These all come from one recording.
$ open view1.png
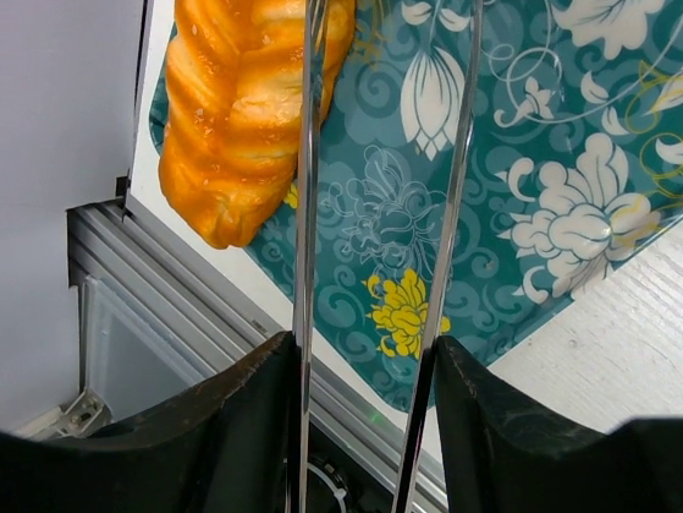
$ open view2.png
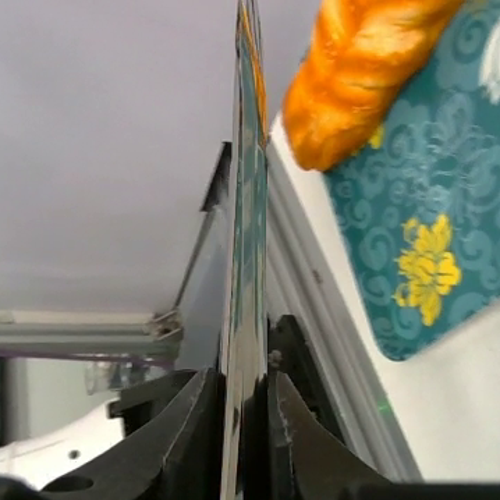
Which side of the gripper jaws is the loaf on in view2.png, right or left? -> right
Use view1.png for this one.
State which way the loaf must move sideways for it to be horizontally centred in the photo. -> right
